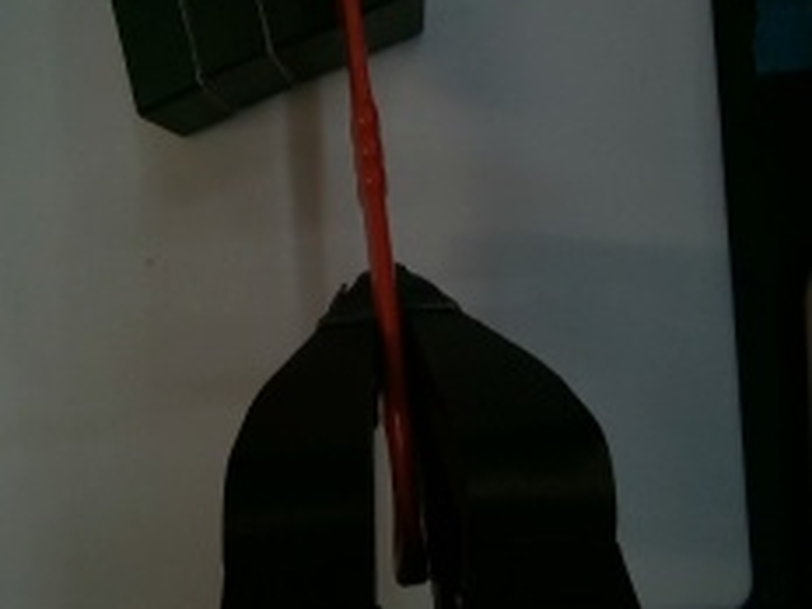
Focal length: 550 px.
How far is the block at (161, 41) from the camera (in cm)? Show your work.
Physical size ≈ 1.9 cm
Endpoints: (124, 54), (187, 32)
Size in the image = √((187 - 124)² + (54 - 32)²) = 67 px
Distance = focal length × physical size / size in the image = 550 × 1.9 / 67 = 15.6 cm
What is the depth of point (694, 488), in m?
0.185
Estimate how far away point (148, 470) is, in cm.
19.5
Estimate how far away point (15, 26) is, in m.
0.199
